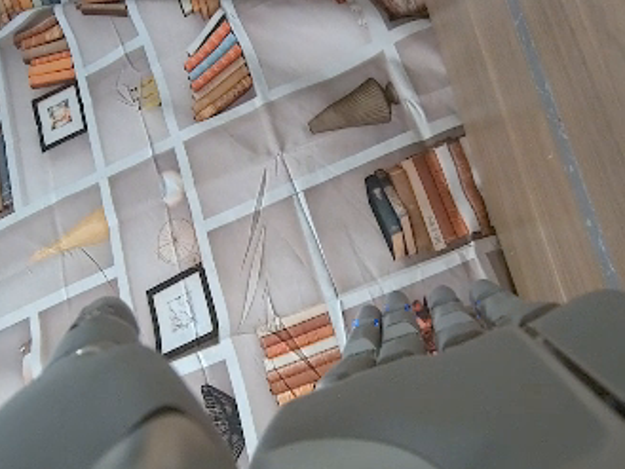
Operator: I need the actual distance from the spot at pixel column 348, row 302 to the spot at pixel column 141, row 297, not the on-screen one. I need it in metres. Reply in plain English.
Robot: That's roughly 0.312 m.
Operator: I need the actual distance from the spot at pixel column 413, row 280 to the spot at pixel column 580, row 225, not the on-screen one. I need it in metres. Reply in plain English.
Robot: That's roughly 0.252 m.
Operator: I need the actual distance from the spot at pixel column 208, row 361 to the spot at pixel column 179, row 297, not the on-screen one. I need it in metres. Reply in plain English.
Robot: That's roughly 0.098 m.
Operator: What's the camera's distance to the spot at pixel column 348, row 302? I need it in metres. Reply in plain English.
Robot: The depth is 0.550 m.
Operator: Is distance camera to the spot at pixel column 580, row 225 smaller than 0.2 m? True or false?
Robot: false
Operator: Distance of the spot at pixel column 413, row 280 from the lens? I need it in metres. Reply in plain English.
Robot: About 0.536 m.
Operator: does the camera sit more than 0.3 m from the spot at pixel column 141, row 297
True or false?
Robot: true
